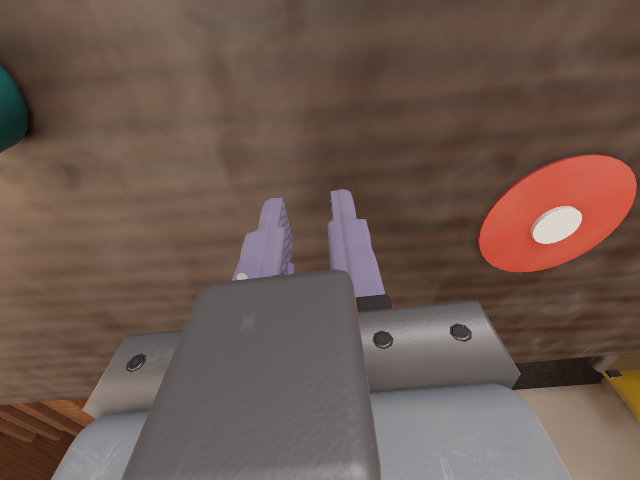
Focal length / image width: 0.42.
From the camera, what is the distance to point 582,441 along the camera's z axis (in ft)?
6.476

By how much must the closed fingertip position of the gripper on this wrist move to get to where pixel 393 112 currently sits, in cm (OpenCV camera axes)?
(4.8, -6.0, 0.7)

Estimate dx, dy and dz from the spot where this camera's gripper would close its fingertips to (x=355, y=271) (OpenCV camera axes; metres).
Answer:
(0.017, 0.024, -0.059)

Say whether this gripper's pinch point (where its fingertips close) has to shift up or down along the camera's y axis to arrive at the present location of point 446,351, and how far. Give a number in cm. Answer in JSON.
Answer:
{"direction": "down", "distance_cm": 3.8}

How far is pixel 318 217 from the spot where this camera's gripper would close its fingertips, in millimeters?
52

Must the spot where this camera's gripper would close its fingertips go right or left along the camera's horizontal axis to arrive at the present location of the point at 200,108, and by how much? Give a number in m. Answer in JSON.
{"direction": "left", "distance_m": 0.062}

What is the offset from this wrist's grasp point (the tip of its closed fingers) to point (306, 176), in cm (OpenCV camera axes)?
(-0.4, -2.9, 3.1)

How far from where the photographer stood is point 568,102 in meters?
0.163

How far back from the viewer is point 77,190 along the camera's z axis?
19.2cm

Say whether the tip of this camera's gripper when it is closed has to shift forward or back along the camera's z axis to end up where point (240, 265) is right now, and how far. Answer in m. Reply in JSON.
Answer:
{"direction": "back", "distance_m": 0.047}

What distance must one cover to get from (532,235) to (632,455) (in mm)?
2905

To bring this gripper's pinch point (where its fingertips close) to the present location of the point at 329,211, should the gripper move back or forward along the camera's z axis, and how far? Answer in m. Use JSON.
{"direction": "forward", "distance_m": 0.049}

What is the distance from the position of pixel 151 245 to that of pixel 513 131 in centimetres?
26.3

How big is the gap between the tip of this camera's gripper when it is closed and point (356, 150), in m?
0.055

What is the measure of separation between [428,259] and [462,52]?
0.479 ft

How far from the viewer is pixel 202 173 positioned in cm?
18.6

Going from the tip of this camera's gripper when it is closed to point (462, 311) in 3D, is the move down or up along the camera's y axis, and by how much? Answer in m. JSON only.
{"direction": "down", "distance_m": 0.031}

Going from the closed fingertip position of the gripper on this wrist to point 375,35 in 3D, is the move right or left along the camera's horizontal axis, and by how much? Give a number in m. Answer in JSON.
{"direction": "right", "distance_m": 0.033}

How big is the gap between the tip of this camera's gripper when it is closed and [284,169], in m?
0.046

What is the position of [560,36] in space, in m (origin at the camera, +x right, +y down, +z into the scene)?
(0.121, -0.102, 0.143)
